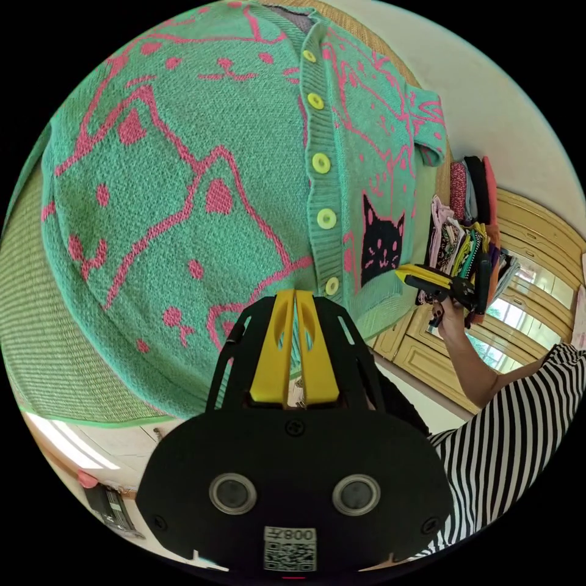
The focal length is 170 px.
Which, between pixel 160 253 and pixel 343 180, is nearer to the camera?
pixel 160 253

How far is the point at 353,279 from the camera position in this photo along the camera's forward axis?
9.72 inches

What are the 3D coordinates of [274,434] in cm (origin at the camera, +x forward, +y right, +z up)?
(4.5, -0.7, -4.4)

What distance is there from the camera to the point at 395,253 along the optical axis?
0.338 m

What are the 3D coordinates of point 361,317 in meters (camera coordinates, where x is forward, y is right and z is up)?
(0.320, 0.125, -0.038)

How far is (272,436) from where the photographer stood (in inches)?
1.74

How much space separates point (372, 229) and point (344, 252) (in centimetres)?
8.8

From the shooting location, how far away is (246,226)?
0.437 feet

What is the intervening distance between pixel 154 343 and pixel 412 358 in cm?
196.3

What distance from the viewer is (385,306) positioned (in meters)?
0.390

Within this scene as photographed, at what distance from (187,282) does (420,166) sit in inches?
24.19

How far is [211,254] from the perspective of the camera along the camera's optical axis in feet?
0.423

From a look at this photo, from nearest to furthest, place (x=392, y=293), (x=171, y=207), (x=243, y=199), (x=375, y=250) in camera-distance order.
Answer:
(x=171, y=207), (x=243, y=199), (x=375, y=250), (x=392, y=293)

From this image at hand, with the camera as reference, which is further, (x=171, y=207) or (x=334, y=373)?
(x=171, y=207)

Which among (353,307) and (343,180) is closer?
(343,180)

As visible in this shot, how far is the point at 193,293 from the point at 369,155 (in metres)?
0.294

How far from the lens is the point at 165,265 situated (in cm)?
10.8

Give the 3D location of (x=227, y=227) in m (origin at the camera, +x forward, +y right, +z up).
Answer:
(0.126, -0.056, 0.057)

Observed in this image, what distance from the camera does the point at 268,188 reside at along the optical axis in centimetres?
13.5

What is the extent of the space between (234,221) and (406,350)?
1920 millimetres

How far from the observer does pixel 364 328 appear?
348 mm

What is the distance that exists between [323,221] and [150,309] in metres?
0.190

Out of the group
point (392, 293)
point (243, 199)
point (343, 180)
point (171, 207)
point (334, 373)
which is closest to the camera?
point (334, 373)
